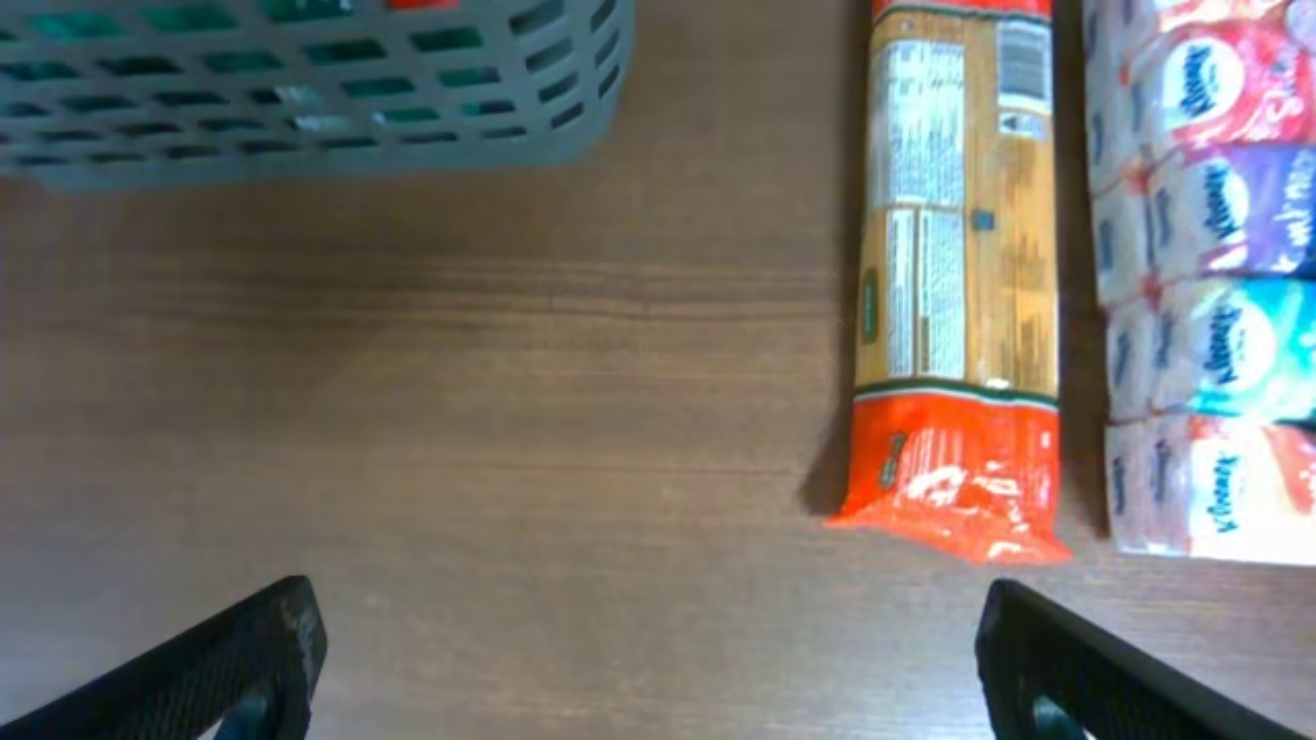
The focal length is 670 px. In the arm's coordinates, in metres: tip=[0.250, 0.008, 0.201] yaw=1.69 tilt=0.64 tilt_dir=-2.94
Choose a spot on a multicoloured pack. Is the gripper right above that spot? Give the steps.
Multicoloured pack: at (1208, 473)
Where the gripper would land: (683, 543)
Error right in the image ~ 0.192 m
Error up in the image ~ 0.027 m
Image right, in the arm's axes = (cos(yaw), sin(yaw)) = (cos(1.69), sin(1.69)) = (-0.119, 0.993)
Image up, in the arm's axes = (-sin(yaw), cos(yaw)) = (-0.993, -0.119)
Move = error right * image right + error up * image up = 0.192 * (-0.119, 0.993) + 0.027 * (-0.993, -0.119) = (-0.050, 0.187) m
Target = tip + move = (0.250, 0.008) + (-0.050, 0.187) = (0.200, 0.195) m
Length of the move = sqrt((-0.050)**2 + 0.187**2) = 0.194 m
Lined up (within 0.02 m)? 0.194 >= 0.02, so no
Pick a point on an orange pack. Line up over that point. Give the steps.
Orange pack: at (957, 358)
Where the gripper would land: (683, 543)
Error right in the image ~ 0.113 m
Error up in the image ~ 0.075 m
Image right, in the arm's axes = (cos(yaw), sin(yaw)) = (cos(1.69), sin(1.69)) = (-0.119, 0.993)
Image up, in the arm's axes = (-sin(yaw), cos(yaw)) = (-0.993, -0.119)
Move = error right * image right + error up * image up = 0.113 * (-0.119, 0.993) + 0.075 * (-0.993, -0.119) = (-0.088, 0.103) m
Target = tip + move = (0.250, 0.008) + (-0.088, 0.103) = (0.162, 0.111) m
Length of the move = sqrt((-0.088)**2 + 0.103**2) = 0.135 m
Lined up to begin with (within 0.02 m)? 0.135 >= 0.02, so no
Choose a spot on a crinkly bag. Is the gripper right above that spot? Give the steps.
Crinkly bag: at (1236, 325)
Where the gripper would land: (683, 543)
Error right in the image ~ 0.204 m
Error up in the image ~ 0.080 m
Image right, in the arm's axes = (cos(yaw), sin(yaw)) = (cos(1.69), sin(1.69)) = (-0.119, 0.993)
Image up, in the arm's axes = (-sin(yaw), cos(yaw)) = (-0.993, -0.119)
Move = error right * image right + error up * image up = 0.204 * (-0.119, 0.993) + 0.080 * (-0.993, -0.119) = (-0.104, 0.193) m
Target = tip + move = (0.250, 0.008) + (-0.104, 0.193) = (0.146, 0.201) m
Length of the move = sqrt((-0.104)**2 + 0.193**2) = 0.219 m
Lined up (within 0.02 m)? 0.219 >= 0.02, so no
